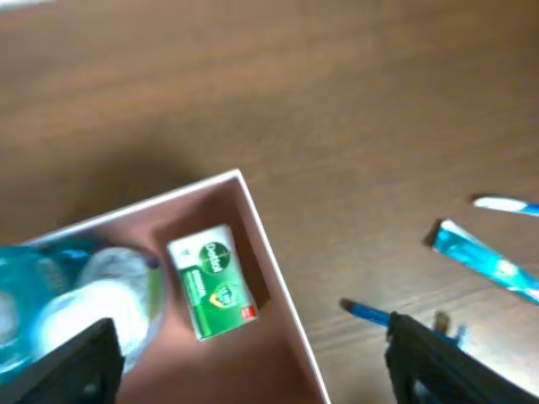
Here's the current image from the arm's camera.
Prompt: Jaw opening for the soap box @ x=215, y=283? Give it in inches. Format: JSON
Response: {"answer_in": 2.0}

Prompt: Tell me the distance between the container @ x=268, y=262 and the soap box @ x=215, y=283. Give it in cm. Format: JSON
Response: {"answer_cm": 6.6}

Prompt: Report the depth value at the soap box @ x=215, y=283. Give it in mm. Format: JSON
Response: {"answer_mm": 318}

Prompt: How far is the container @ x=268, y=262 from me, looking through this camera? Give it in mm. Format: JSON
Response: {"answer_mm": 277}

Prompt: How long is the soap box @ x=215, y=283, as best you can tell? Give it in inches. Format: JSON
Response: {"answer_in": 3.5}

